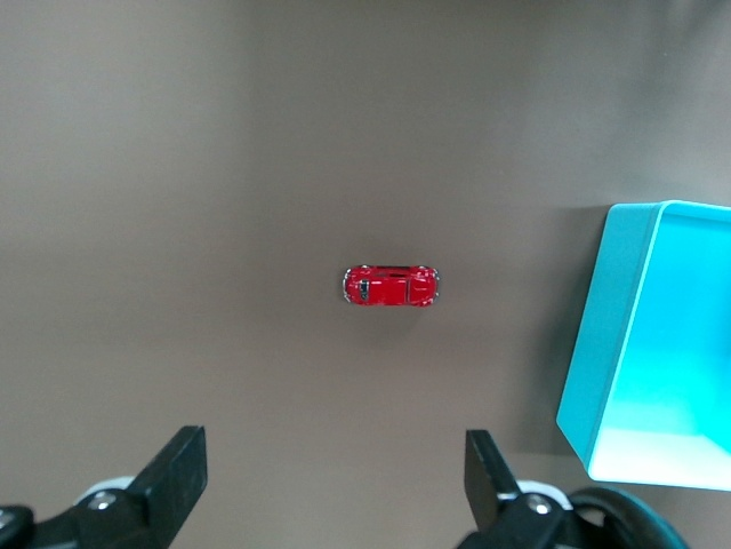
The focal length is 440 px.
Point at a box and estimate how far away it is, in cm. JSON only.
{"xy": [617, 320], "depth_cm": 47.9}
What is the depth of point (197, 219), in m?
0.50
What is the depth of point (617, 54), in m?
0.49
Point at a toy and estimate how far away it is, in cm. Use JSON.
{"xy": [391, 286], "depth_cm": 50.4}
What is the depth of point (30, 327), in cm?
51.9
